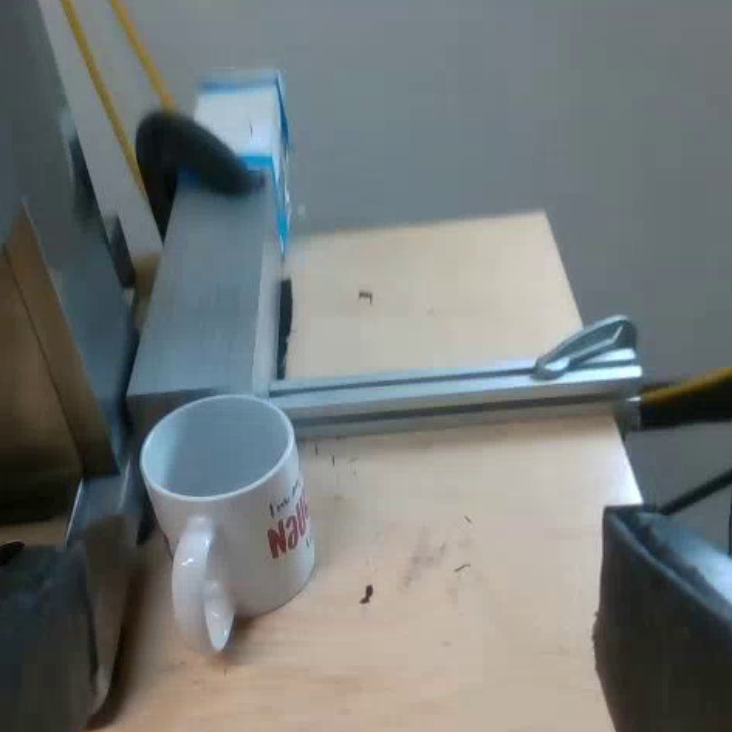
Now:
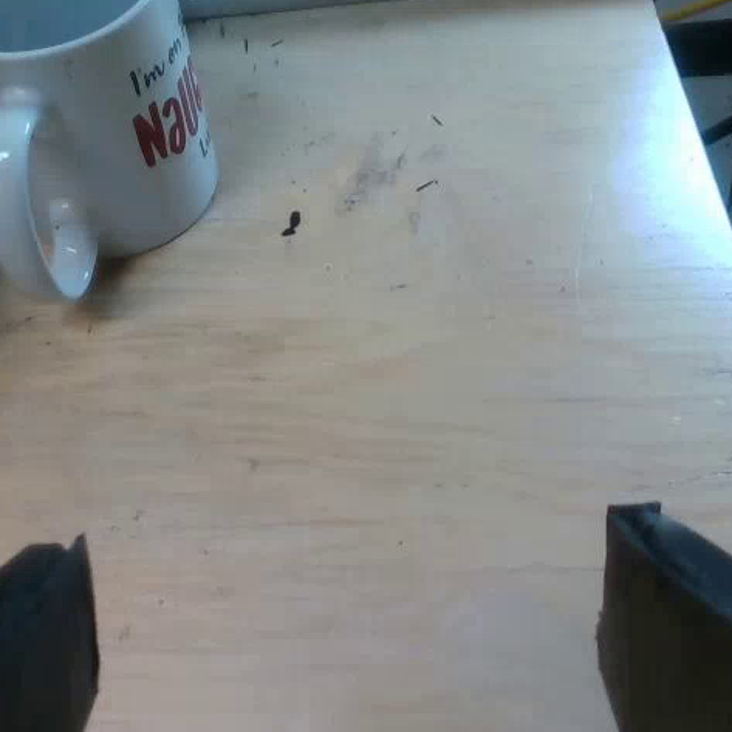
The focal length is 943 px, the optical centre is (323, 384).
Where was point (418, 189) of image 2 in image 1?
[456, 570]
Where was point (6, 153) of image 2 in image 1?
[192, 559]
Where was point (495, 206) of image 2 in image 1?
[512, 585]
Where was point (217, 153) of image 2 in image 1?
[315, 544]
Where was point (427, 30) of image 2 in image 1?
[460, 451]
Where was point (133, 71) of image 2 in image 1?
[271, 503]
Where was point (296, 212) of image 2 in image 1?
[369, 586]
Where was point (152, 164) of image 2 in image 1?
[275, 557]
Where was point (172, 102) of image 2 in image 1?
[292, 518]
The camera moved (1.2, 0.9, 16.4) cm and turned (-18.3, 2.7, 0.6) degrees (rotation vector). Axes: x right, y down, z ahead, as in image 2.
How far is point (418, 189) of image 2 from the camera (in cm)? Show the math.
In image 1: (456, 570)
Lens distortion: small
With the camera's turn undone = (456, 570) rotated by (18.3, -2.7, -0.6) degrees = (410, 264)
Shift in y = 264 - 189 = 75 px
Pixels from centre = 264 - 384 = -120 px
Depth = (focal length · move down - pixels from centre · move ahead) / shift = (943 · 0.9 - (-120) · 16.4) / 75 = (848.7 - (-1968)) / 75 = 2816.7 / 75 = 37.6 cm
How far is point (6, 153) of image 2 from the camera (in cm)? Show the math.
In image 1: (192, 559)
Lens distortion: small
With the camera's turn undone = (192, 559) rotated by (18.3, -2.7, -0.6) degrees = (147, 257)
Shift in x = 147 - 6 = 141 px
Pixels from centre = 147 - 323 = -176 px
Depth = (focal length · move right - pixels from centre · move ahead) / shift = (943 · 1.2 - (-176) · 16.4) / 141 = (1131.6 - (-2886.4)) / 141 = 4018 / 141 = 28.5 cm
